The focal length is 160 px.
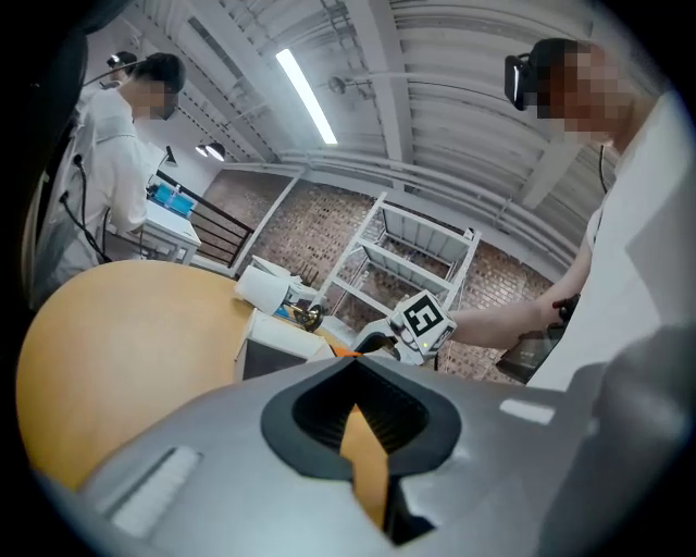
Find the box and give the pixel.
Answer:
(276, 339)

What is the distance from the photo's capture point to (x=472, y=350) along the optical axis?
54.79 inches
